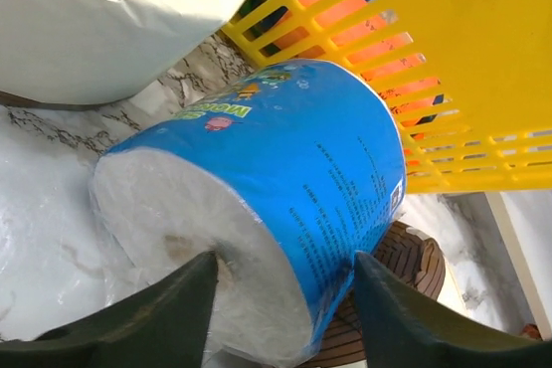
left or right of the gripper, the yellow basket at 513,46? right
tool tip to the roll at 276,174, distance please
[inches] 1.6 in
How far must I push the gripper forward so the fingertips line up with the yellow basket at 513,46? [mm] 99 mm
